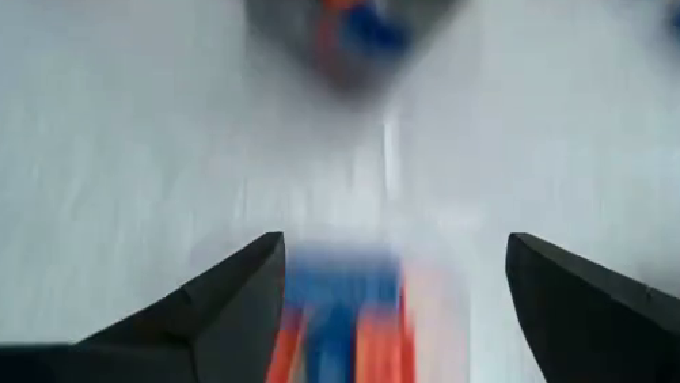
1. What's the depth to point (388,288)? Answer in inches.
It's about 9.6 in away.
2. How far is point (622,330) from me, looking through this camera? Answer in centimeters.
Around 6.6 cm.
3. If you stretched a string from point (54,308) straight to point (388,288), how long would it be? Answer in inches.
The distance is about 7.8 in.
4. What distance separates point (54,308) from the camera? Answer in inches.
It's roughly 10.4 in from the lens.
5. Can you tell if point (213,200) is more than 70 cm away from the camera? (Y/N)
N
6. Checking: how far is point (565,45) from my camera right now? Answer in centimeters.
It's 36.8 cm away.
